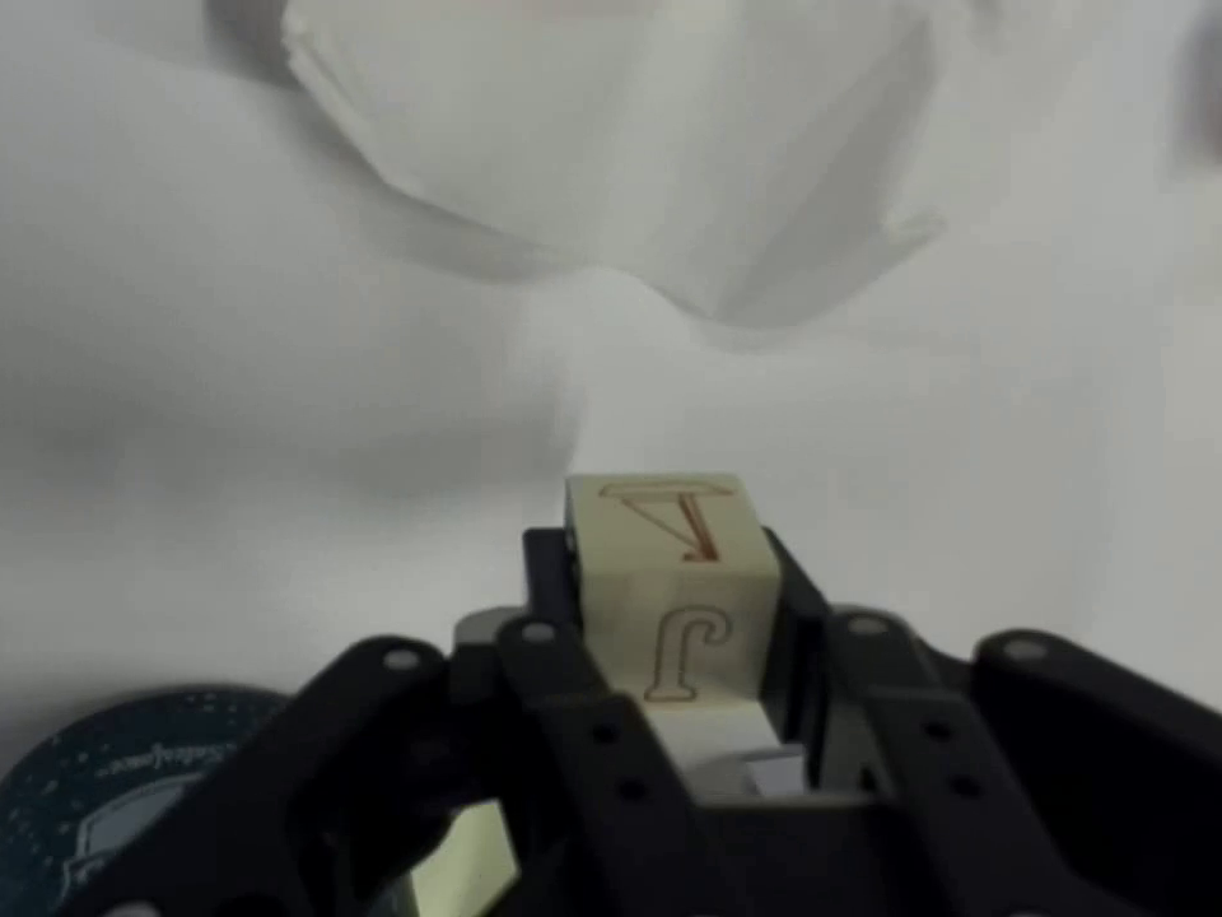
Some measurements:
Compared with the cube @ column 670, row 545, does the speckled dark-teal mug have more room between it and the photo's bottom edge? no
Which side edge of the image does the cube @ column 670, row 545 manage to be nearer to than the speckled dark-teal mug, left or right? right
If something were placed exactly halfway between the cube @ column 670, row 545 and the speckled dark-teal mug, would it appear to the left of the cube @ column 670, row 545? yes
Which of the speckled dark-teal mug or the cube @ column 670, row 545 has the larger y coordinate if y increases downward in the image? the speckled dark-teal mug
